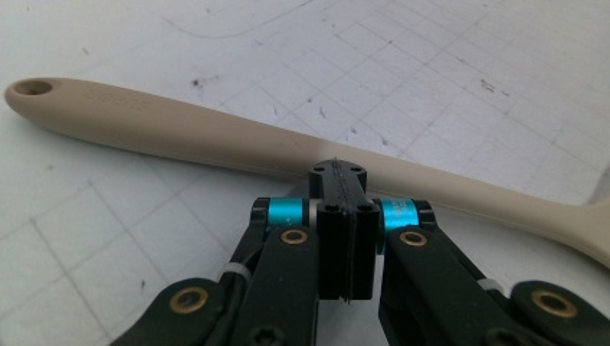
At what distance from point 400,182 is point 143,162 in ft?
0.311

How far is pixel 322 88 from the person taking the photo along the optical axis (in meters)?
0.149

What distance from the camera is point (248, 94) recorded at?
14.3 centimetres

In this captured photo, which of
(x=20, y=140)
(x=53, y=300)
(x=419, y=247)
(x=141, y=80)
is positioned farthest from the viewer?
(x=141, y=80)

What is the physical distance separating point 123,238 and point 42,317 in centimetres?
2.8

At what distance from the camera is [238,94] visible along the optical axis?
0.142m

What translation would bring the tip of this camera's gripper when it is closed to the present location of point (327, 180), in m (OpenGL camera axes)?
(-0.004, 0.005, 0.028)

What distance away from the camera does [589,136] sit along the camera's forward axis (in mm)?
150

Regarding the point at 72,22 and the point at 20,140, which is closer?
the point at 20,140

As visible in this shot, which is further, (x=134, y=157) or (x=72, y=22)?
(x=72, y=22)

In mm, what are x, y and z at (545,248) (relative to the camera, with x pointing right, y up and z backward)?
(90, -28, -116)

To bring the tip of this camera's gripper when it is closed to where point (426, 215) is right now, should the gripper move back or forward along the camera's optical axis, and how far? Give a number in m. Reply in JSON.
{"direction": "back", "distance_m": 0.034}

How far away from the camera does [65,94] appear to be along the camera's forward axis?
0.328 feet

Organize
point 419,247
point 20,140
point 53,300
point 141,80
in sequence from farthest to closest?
point 141,80, point 20,140, point 53,300, point 419,247

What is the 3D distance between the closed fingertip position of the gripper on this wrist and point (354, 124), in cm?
4.1

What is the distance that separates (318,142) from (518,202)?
0.078 metres

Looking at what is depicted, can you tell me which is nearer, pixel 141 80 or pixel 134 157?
pixel 134 157

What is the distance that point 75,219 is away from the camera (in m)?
0.105

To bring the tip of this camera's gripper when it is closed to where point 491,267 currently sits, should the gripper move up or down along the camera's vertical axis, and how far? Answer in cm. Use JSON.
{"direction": "down", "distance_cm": 2.6}

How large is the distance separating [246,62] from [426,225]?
11.7cm

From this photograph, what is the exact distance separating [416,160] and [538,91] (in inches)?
3.60

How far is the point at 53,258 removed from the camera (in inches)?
3.84

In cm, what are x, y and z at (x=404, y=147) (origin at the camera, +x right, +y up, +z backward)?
(4.3, 1.1, -13.5)

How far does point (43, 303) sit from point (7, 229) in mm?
30

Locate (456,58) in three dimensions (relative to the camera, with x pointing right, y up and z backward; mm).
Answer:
(84, 64, -173)

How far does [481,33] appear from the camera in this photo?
188 millimetres

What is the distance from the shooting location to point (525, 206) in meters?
0.114
